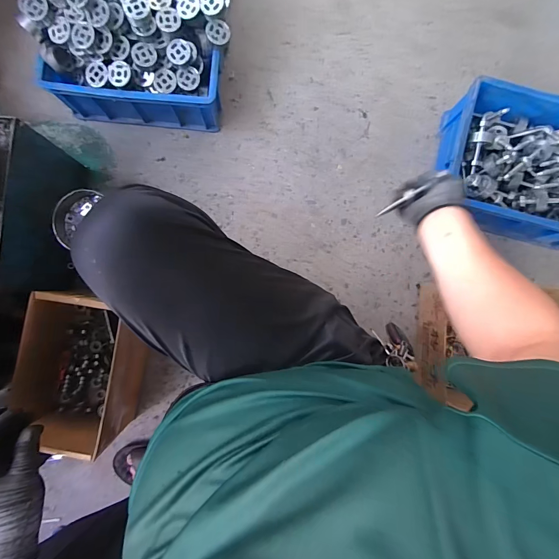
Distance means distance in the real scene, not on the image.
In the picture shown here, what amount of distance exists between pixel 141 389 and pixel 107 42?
80.4cm

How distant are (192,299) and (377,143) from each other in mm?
755

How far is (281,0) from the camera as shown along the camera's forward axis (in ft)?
2.91

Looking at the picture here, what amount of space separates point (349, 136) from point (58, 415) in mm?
1023

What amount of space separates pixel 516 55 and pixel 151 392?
1.37m

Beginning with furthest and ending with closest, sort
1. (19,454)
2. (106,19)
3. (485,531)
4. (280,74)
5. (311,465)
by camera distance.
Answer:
1. (280,74)
2. (106,19)
3. (19,454)
4. (311,465)
5. (485,531)

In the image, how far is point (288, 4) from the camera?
886mm

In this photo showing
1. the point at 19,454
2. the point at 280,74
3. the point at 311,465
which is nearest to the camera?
the point at 311,465

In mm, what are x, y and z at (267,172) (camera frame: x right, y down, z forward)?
(-34, -288, 879)

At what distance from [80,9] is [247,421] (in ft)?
2.82

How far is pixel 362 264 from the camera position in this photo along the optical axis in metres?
0.89

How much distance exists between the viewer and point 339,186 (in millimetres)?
887

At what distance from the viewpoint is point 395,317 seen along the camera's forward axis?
0.89m

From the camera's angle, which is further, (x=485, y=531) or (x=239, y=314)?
(x=239, y=314)

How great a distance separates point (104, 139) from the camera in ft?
2.83

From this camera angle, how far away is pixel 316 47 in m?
0.90

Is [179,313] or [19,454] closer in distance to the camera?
[179,313]

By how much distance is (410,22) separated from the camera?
3.043 ft

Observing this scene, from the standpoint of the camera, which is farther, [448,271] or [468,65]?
[468,65]

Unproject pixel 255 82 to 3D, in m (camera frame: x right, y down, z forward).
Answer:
(-0.068, -0.532, 0.880)

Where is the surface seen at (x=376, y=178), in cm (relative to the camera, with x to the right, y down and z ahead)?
(25.6, -26.9, 88.9)

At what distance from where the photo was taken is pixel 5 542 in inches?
13.87

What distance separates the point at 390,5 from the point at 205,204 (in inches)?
29.67
